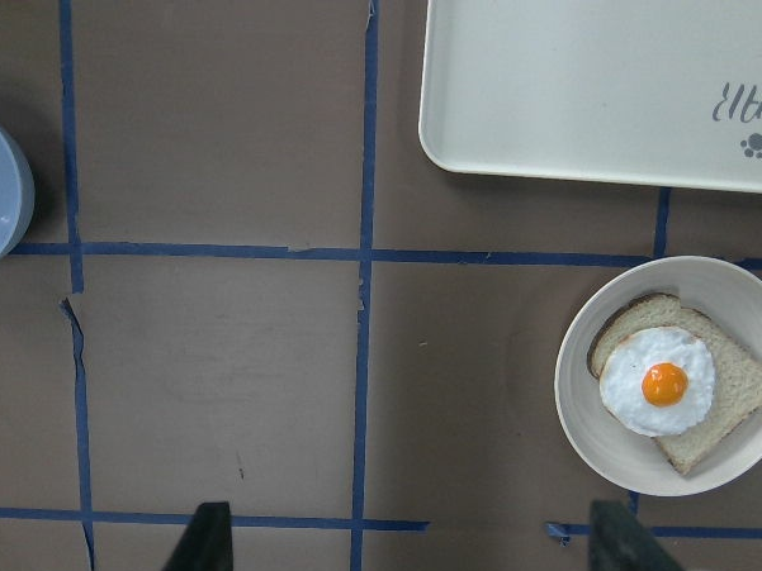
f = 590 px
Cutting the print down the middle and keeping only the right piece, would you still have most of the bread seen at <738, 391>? Yes
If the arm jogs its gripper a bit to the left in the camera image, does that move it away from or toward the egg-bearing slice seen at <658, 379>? Away from
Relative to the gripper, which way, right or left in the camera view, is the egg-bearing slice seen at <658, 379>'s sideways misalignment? Right
